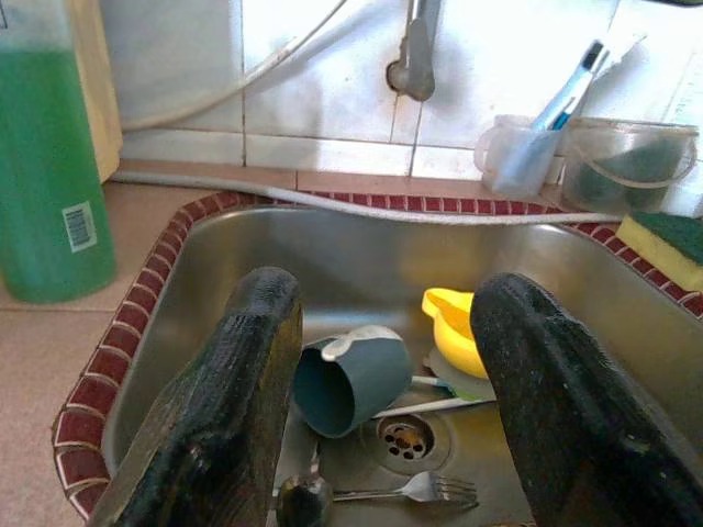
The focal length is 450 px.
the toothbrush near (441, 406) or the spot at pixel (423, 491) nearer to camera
the spot at pixel (423, 491)
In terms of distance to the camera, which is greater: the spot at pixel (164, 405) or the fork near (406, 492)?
the fork near (406, 492)
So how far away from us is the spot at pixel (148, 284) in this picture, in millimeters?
291 millimeters
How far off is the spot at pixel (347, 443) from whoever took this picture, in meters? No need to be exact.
0.39 meters
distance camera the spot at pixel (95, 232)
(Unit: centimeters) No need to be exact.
26 centimeters
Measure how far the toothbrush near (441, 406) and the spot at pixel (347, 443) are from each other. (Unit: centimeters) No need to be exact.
10 centimeters
